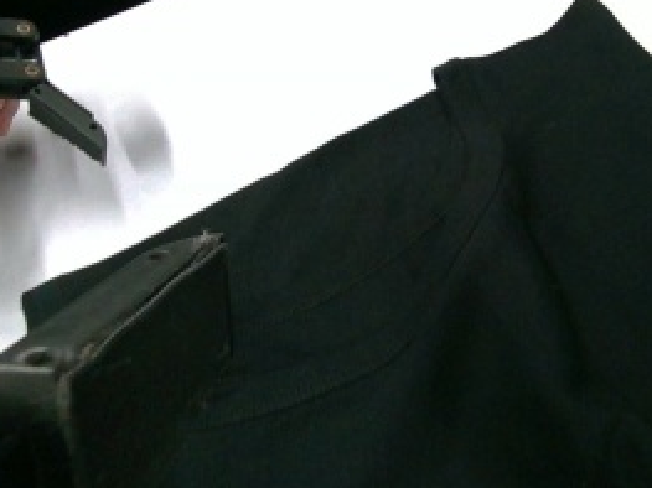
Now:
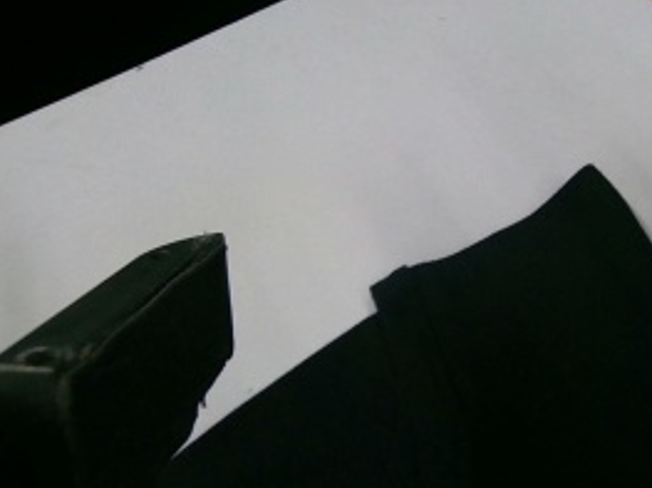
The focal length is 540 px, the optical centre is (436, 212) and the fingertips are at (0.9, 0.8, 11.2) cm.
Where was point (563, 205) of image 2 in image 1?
[570, 24]
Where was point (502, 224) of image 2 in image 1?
[527, 37]
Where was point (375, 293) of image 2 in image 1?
[436, 74]
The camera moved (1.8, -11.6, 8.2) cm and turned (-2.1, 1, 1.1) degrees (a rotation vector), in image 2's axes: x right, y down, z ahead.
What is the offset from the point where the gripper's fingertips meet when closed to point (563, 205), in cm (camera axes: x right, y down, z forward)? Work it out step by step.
In image 1: (570, 24)
Lens distortion: small
With the camera's turn undone = (570, 24) rotated by (2.1, -1, -1.1) degrees = (558, 0)
Parallax in y = 0 - 205 = -205 px
Pixels from centre = 0 - 212 = -212 px
Depth = (focal length · move down - pixels from centre · move ahead) / parallax = (540 · (-11.6) - (-212) · 8.2) / (-205) = (-6264 - (-1738.4)) / (-205) = -4525.6 / (-205) = 22.1 cm
Right of the camera = (x - centre x) · depth / focal length = (563 - 436) · 22.1 / 540 = 5.2 cm
Down from the camera = (y - centre y) · depth / focal length = (205 - 212) · 22.1 / 540 = -0.3 cm
From the fingertips = (right, down, depth) - fingertips = (5.2, -0.3, 22.1) - (0.9, 0.8, 11.2) = (4.3, -1.1, 10.9) cm
Between the fingers? no
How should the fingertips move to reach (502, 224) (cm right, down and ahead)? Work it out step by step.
In image 1: (527, 37)
Lens distortion: small
With the camera's turn undone = (527, 37) rotated by (2.1, -1, -1.1) degrees = (515, 14)
Parallax in y = 14 - 224 = -210 px
Pixels from centre = 14 - 212 = -198 px
Depth = (focal length · move down - pixels from centre · move ahead) / parallax = (540 · (-11.6) - (-198) · 8.2) / (-210) = (-6264 - (-1623.6)) / (-210) = -4640.4 / (-210) = 22.1 cm
Right of the camera = (x - centre x) · depth / focal length = (502 - 436) · 22.1 / 540 = 2.7 cm
Down from the camera = (y - centre y) · depth / focal length = (224 - 212) · 22.1 / 540 = 0.5 cm
From the fingertips = (right, down, depth) - fingertips = (2.7, 0.5, 22.1) - (0.9, 0.8, 11.2) = (1.8, -0.3, 10.9) cm
Between the fingers? no
